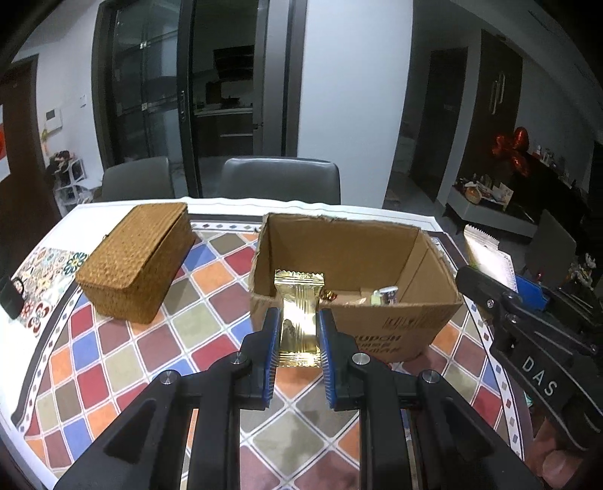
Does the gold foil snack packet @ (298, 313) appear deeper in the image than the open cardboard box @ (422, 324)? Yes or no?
No.

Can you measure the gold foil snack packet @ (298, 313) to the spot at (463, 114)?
278.2 centimeters.

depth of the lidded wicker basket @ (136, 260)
30.6 centimeters.

